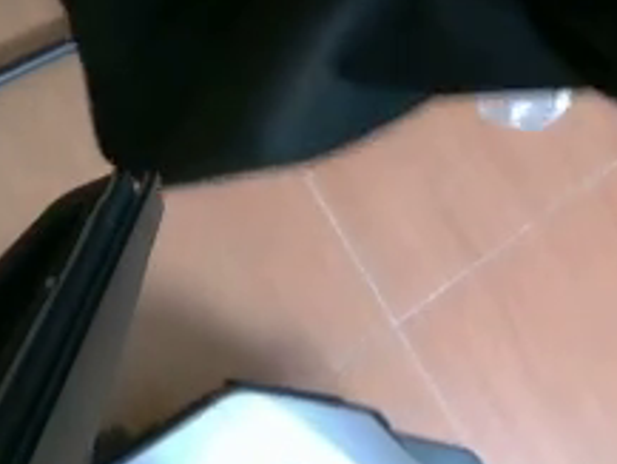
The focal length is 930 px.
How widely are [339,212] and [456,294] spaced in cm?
20.2

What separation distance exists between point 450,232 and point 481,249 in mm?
54

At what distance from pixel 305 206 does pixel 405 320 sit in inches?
8.02

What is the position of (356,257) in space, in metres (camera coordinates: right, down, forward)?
(0.066, 0.033, 1.248)

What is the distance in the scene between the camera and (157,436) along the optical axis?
2.934 feet

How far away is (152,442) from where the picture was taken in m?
0.889

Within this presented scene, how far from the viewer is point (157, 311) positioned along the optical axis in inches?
45.22

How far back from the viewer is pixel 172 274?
3.811ft

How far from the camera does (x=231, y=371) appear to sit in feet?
3.829

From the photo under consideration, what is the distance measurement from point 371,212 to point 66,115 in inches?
15.91

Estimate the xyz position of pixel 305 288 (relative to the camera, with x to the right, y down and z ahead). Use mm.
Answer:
(-1, 73, 1216)

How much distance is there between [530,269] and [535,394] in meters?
0.181

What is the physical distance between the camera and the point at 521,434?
128.4 cm

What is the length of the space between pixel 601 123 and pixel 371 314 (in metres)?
0.501

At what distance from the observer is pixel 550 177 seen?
1.373 metres

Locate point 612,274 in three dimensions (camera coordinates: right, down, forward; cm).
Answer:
(46.5, 6.4, 138.3)

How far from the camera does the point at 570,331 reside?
1340 millimetres

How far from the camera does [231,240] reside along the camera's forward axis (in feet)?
3.923
